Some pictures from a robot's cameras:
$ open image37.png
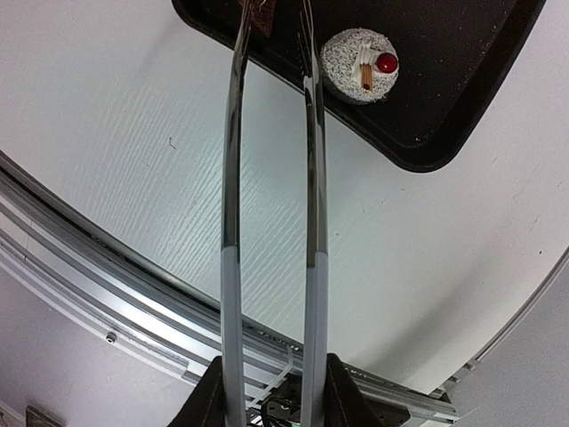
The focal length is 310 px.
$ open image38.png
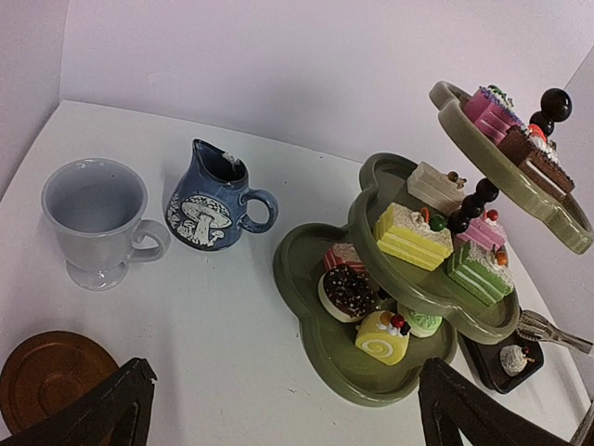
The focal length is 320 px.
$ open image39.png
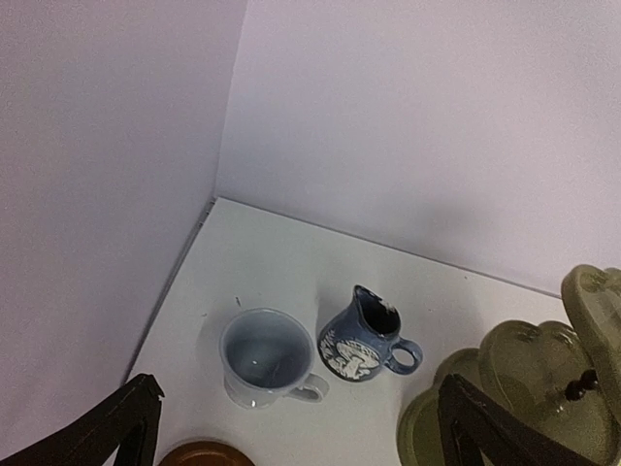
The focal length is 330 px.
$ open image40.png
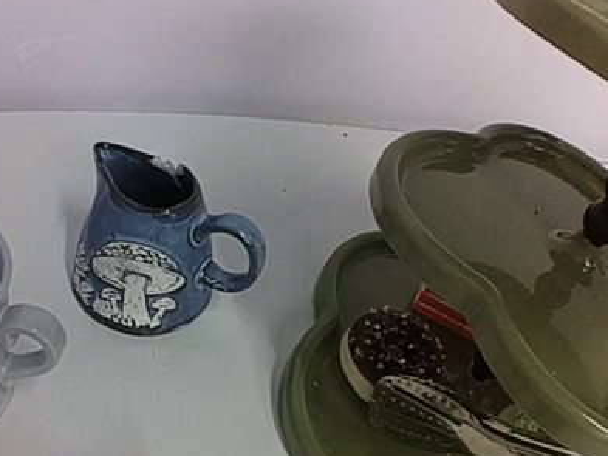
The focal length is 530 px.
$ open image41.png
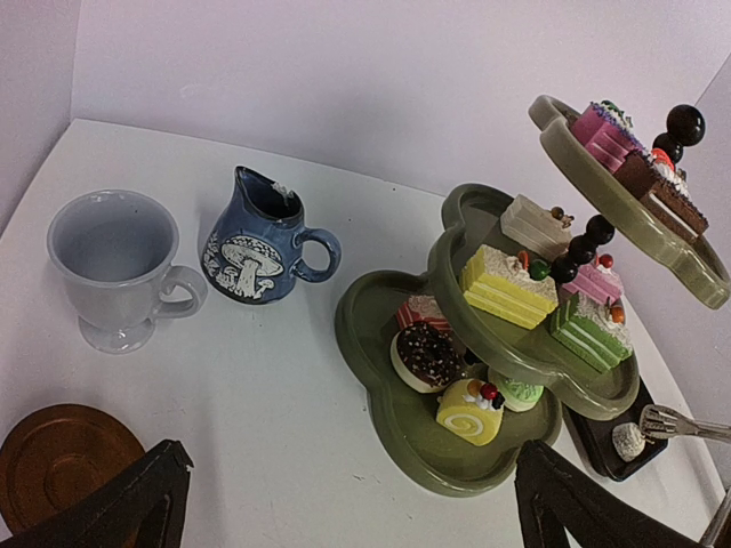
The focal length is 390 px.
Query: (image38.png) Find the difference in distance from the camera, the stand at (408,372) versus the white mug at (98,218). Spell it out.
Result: seven centimetres
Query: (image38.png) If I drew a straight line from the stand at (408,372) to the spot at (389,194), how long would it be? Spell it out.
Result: twenty-one centimetres
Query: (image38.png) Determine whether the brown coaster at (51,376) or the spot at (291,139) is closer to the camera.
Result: the brown coaster at (51,376)
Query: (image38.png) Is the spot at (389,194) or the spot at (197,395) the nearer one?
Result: the spot at (197,395)
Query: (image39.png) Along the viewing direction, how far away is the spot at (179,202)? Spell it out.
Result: thirty-eight centimetres
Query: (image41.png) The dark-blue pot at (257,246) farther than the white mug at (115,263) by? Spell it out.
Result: six centimetres
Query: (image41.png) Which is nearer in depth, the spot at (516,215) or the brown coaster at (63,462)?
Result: the brown coaster at (63,462)
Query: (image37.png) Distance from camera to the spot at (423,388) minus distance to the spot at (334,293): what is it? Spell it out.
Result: six centimetres
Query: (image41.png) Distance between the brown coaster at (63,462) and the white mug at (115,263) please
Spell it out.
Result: fifteen centimetres
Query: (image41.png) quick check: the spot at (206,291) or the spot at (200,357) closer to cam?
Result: the spot at (206,291)
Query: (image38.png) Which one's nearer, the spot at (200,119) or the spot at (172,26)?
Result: the spot at (172,26)
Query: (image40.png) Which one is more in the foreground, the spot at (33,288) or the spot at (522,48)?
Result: the spot at (33,288)
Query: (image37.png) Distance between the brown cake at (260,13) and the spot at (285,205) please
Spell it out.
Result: fourteen centimetres
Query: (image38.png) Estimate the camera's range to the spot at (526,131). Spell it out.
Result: eighteen centimetres
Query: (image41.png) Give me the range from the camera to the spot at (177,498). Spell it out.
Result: eight centimetres
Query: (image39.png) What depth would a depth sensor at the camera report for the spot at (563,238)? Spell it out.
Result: fifty-three centimetres
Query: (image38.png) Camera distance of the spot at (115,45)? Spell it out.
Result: thirty-nine centimetres
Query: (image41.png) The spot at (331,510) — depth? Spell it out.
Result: twenty-four centimetres
